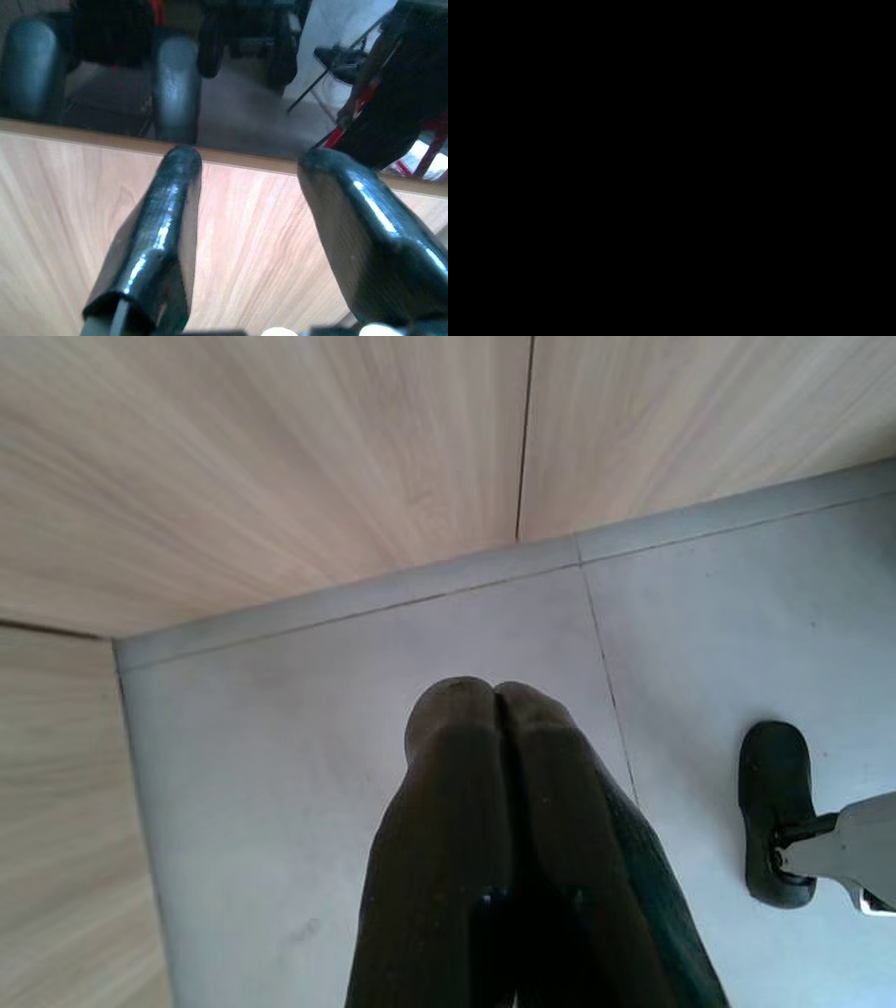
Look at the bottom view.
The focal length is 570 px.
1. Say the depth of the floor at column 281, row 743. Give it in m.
Approximately 0.696m.
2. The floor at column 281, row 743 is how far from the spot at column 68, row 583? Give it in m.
About 0.300m apart.
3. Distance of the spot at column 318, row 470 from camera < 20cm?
no
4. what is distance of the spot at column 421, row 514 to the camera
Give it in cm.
49.0cm or so.
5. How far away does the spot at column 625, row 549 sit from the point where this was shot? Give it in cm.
Depth: 66.3cm.
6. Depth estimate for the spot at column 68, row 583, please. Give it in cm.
It's 47.0cm away.
